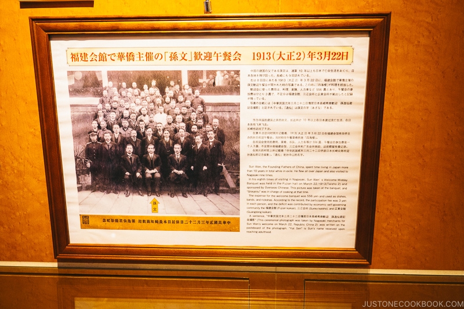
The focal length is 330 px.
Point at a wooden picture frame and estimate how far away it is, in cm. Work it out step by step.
Position in the image: (212, 30)
Endpoints: (41, 128), (380, 134)
Size in pixels = √((380 - 41)² + (134 - 128)²) = 339 px
True size ≈ 85.7 cm
Distance from the camera = focal length × true size / size in pixels = 330 × 85.7 / 339 = 83.4 cm
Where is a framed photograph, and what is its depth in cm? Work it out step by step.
Position in the image: (213, 138)
Endpoints: (42, 135), (378, 138)
Size in pixels = √((378 - 42)² + (138 - 135)²) = 336 px
True size ≈ 86.3 cm
Distance from the camera = focal length × true size / size in pixels = 330 × 86.3 / 336 = 84.8 cm
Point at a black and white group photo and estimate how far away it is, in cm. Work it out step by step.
Position in the image: (156, 140)
Endpoints: (72, 128), (238, 152)
Size in pixels = √((238 - 72)² + (152 - 128)²) = 168 px
True size ≈ 43.5 cm
Distance from the camera = focal length × true size / size in pixels = 330 × 43.5 / 168 = 85.4 cm
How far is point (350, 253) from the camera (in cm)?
87.9
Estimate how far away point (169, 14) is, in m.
0.799
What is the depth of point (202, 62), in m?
0.819
